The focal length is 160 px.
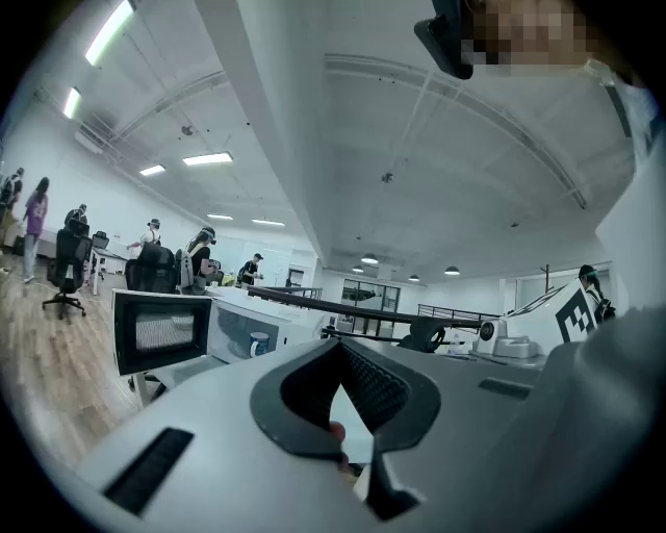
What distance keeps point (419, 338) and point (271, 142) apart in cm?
172.6

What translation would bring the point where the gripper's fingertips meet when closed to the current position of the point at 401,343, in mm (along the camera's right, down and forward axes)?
(428, 474, 792)

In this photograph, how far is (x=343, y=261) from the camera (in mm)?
6380

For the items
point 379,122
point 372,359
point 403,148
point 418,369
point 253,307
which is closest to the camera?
point 418,369

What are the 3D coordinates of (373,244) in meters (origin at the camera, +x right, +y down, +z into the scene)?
(1.383, -0.622, 5.394)

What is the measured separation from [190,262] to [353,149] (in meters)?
2.926

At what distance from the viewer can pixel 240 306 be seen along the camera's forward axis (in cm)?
51.0

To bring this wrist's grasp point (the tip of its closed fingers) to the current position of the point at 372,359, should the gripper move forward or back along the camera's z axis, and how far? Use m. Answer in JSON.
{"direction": "back", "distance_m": 0.035}

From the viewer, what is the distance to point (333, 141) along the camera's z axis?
227.2cm

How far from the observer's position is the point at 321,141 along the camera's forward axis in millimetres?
1817

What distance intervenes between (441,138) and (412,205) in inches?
68.69

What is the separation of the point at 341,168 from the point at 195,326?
324.5cm

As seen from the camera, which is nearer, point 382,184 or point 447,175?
point 447,175

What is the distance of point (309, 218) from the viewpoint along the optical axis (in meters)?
2.423

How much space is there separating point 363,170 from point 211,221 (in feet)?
18.983

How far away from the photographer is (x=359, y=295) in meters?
6.321

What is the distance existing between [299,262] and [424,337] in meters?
5.129

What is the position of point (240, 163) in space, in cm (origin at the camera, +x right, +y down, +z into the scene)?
(-209.2, -221.0, 289.7)

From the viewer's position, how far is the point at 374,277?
253.63 inches

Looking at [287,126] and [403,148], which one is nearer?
[287,126]

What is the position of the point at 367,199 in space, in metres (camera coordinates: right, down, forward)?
(0.812, -1.487, 3.540)

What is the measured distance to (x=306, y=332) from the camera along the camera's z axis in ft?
1.476

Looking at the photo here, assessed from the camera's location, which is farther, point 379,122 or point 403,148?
point 403,148

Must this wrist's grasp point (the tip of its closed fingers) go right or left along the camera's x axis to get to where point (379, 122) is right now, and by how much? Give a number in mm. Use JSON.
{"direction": "right", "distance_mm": 667}

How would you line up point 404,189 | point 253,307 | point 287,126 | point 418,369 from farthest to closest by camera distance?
point 404,189, point 287,126, point 253,307, point 418,369

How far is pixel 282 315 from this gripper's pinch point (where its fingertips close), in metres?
0.474

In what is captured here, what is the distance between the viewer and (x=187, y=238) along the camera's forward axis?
422.7 cm
